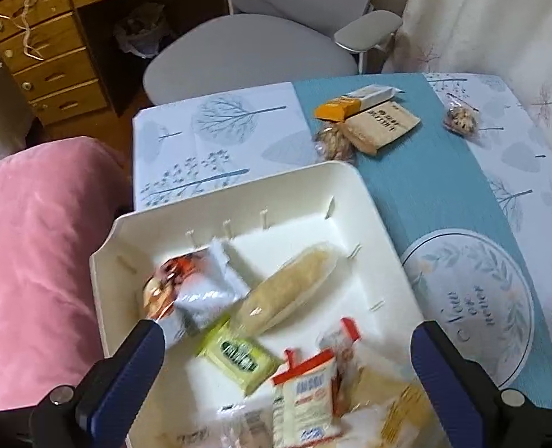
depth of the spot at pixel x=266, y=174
Around 0.409 m.
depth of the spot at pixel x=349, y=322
Around 0.324 m.
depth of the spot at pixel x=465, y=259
Around 0.362 m.
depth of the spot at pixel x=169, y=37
Around 1.361 m.
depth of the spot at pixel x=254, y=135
Around 0.435 m.
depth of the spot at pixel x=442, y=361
Around 0.085 m.
